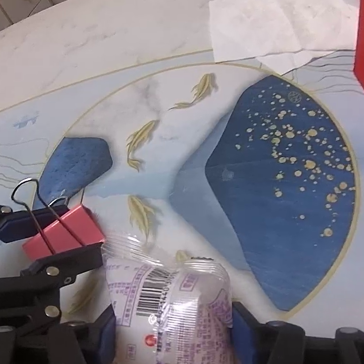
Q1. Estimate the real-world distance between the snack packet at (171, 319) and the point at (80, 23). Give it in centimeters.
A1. 46.1

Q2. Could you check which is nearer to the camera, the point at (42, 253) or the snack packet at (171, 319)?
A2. snack packet at (171, 319)

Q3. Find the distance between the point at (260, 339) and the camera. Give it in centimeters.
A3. 9.1

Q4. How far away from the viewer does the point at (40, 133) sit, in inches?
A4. 12.1

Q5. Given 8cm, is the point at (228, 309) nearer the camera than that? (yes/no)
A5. no

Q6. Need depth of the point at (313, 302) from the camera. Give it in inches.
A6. 6.3

